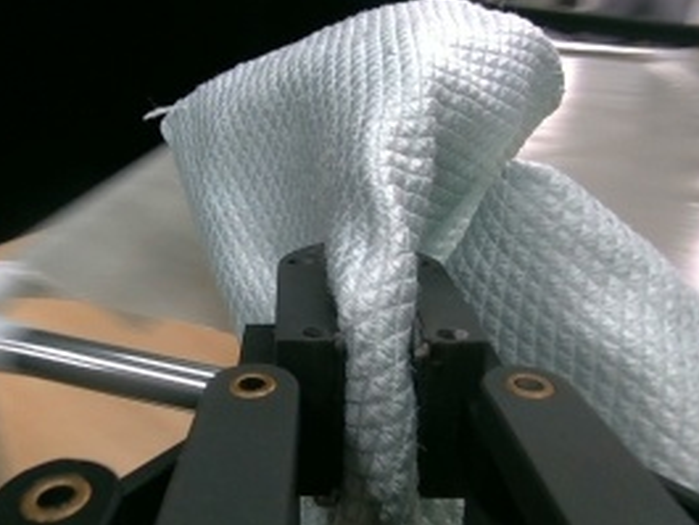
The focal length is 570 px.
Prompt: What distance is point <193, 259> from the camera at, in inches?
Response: 20.7 inches

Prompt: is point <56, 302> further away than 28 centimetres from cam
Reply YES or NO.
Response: YES

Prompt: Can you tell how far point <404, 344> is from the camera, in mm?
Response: 82 millimetres

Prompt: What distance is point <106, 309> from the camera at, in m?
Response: 0.449 metres

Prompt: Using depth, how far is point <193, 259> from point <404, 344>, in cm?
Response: 47.1 centimetres

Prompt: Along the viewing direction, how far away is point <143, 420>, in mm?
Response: 354 millimetres

